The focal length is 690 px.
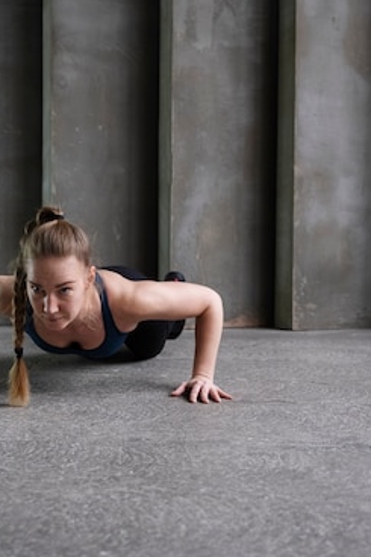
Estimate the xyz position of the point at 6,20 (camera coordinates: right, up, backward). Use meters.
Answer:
(-1.73, 2.50, -6.56)

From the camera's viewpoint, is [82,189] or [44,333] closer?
[44,333]

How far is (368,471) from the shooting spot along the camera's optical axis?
235cm

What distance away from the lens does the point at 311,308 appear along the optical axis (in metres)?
6.51

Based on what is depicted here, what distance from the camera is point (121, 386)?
12.4 ft

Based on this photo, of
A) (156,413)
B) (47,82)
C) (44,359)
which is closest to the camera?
(156,413)

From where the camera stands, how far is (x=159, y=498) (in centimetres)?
205

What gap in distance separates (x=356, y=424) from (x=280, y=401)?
0.51 metres

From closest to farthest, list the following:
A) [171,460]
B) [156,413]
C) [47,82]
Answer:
[171,460]
[156,413]
[47,82]

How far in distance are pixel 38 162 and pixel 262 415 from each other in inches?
171

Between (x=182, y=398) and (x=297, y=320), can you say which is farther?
(x=297, y=320)

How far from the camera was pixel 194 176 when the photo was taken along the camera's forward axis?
6.47 metres

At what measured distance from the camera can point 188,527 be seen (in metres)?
1.84

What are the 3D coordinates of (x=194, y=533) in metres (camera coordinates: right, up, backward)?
(0.02, -0.66, -1.80)

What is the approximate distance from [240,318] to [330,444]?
13.1ft

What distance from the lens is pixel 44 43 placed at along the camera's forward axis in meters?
6.47

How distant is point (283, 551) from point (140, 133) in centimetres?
545

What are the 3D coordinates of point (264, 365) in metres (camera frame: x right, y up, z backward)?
(0.51, -0.57, -4.54)

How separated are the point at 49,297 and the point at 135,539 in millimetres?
1384

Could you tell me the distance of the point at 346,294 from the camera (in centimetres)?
660

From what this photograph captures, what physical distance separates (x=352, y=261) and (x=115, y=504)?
16.4 ft

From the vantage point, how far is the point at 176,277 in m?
5.10

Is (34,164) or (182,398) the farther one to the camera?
(34,164)
